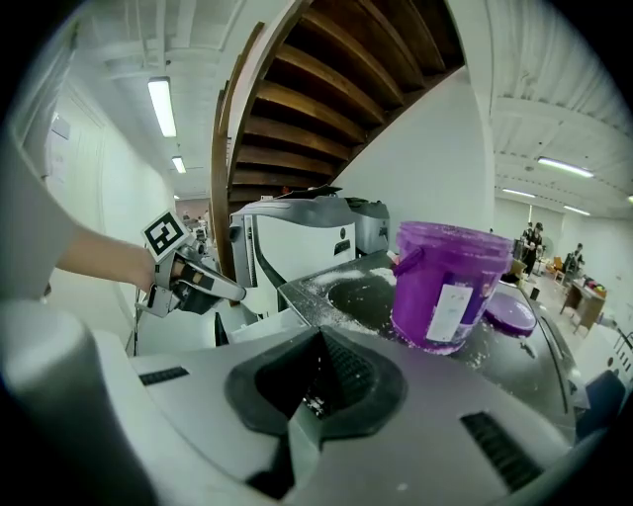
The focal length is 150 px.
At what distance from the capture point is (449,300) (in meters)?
0.134

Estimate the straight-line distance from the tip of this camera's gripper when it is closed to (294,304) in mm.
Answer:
188

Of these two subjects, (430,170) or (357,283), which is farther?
(430,170)

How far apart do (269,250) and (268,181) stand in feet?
3.978

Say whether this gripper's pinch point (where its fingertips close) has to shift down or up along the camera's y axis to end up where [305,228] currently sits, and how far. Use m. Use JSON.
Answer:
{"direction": "up", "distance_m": 0.144}

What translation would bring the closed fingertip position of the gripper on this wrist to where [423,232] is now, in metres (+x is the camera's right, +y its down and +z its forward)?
(0.125, -0.076, 0.042)

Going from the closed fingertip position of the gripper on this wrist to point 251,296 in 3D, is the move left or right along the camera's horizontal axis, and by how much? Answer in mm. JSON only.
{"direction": "left", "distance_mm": 114}

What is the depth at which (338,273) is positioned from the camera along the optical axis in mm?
429

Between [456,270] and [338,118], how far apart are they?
1.530 m

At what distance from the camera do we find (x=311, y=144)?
1201 millimetres

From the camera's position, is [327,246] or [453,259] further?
[327,246]

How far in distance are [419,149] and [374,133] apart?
516mm

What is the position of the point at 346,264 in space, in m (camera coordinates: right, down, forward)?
(0.089, 0.037, 0.495)

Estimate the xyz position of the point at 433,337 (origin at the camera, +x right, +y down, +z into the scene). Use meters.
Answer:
(0.151, 0.112, 0.155)

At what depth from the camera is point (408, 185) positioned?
120.3 cm

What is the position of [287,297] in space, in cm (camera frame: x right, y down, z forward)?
(-6.9, 9.5, 30.6)

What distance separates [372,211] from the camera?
1.106m

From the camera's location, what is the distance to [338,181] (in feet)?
5.871

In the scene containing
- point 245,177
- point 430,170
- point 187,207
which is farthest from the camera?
point 187,207

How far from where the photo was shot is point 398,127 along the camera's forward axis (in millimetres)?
1100

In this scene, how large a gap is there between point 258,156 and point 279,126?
319 millimetres

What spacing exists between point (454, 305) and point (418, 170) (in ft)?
4.793

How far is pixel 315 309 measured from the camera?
0.268 metres

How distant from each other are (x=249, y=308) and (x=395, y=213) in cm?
150.8

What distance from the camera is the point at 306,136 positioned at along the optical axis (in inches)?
45.09

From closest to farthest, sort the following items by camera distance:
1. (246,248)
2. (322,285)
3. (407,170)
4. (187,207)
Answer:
(322,285) < (246,248) < (407,170) < (187,207)

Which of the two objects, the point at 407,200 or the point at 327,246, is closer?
the point at 327,246
